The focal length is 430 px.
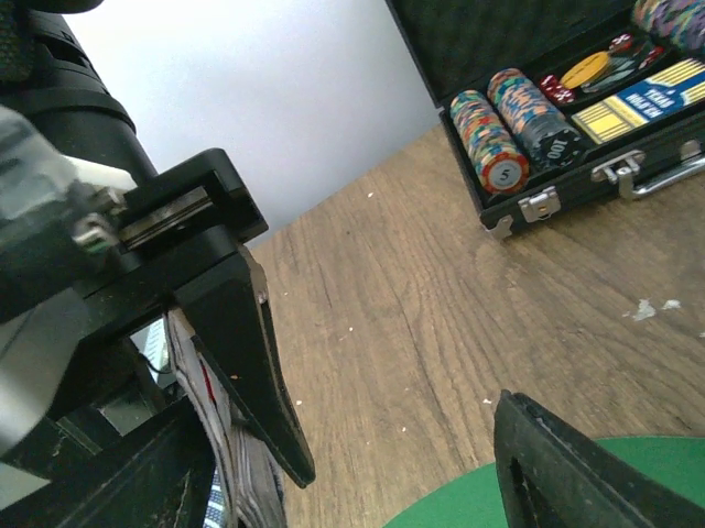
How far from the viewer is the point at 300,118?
572 mm

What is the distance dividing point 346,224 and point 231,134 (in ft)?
0.69

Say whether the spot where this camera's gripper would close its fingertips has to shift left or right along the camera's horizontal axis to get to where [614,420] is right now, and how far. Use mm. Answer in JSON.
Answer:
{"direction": "right", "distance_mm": 147}

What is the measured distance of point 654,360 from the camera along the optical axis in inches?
9.74

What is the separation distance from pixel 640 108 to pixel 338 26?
0.34 metres

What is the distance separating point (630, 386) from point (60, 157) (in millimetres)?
288

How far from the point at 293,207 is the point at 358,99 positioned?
0.18 m

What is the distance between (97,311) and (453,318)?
11.00 inches

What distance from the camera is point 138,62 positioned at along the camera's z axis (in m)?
0.50

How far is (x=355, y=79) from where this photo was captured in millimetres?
552

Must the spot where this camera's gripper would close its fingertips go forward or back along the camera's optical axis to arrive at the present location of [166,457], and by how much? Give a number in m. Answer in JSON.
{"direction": "back", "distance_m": 0.022}

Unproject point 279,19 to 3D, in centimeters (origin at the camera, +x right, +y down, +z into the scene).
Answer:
(-8.3, -28.5, 49.6)

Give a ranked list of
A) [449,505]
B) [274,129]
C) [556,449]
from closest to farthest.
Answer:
[556,449] → [449,505] → [274,129]

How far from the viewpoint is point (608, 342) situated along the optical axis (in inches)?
10.52

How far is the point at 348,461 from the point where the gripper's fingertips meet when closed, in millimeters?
245

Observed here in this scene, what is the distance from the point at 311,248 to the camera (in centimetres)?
51.8

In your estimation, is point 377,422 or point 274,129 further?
point 274,129

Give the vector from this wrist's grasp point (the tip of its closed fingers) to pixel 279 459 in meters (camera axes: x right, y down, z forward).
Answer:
(-0.023, 0.025, 0.036)

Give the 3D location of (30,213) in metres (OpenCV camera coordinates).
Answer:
(-0.042, -0.007, 0.055)

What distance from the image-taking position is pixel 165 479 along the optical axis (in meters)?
0.07

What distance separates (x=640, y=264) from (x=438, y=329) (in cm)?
14.7

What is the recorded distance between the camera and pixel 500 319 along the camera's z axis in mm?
319

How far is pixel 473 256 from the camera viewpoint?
1.221ft

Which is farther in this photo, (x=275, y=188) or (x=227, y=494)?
(x=275, y=188)

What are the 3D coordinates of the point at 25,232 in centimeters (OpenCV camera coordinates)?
(-4.2, -0.4, 5.5)

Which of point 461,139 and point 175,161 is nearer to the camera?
point 461,139

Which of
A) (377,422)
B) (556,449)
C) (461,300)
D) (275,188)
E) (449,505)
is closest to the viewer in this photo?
(556,449)
